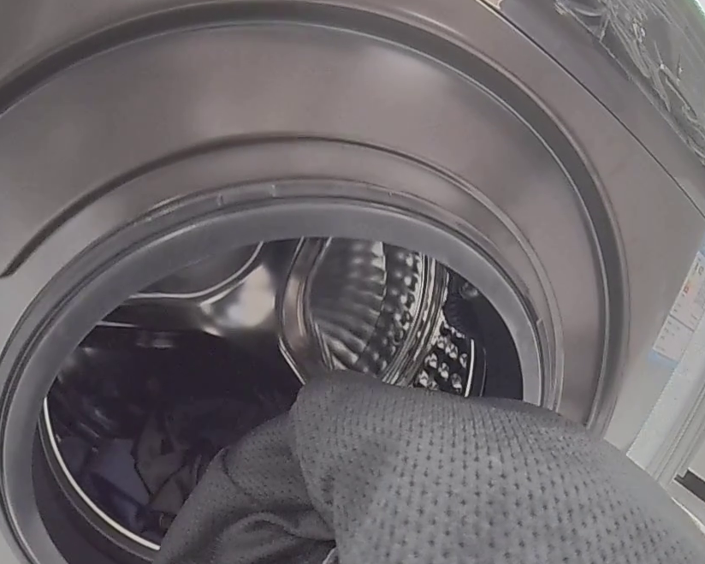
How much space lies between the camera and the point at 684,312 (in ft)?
0.966

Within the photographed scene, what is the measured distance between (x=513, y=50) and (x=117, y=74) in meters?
0.157

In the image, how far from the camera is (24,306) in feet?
0.479

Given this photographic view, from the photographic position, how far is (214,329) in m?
0.457

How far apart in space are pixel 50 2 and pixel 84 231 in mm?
79

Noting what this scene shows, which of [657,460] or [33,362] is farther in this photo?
[657,460]

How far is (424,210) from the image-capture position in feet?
0.628

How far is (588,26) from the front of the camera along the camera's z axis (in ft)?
0.584

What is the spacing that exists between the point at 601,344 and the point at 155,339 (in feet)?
1.362

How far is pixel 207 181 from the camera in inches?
6.23

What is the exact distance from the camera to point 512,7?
166mm

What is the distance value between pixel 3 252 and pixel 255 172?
99mm

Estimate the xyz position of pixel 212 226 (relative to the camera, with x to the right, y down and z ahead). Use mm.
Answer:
(-51, -21, 160)

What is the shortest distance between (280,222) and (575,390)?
23.3cm

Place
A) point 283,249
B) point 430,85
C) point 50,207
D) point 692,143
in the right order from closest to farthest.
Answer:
point 50,207 < point 430,85 < point 692,143 < point 283,249

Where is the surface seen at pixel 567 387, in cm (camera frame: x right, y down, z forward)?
(14.5, 7.0, 27.5)

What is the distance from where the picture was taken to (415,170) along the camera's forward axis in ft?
0.617

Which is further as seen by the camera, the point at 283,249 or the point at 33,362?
the point at 283,249

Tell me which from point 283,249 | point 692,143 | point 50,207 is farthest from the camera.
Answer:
point 283,249

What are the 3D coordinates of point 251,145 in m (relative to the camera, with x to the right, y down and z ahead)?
(-0.038, -0.051, 0.162)

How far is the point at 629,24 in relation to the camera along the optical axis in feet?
0.597

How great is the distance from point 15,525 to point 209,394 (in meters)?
0.253
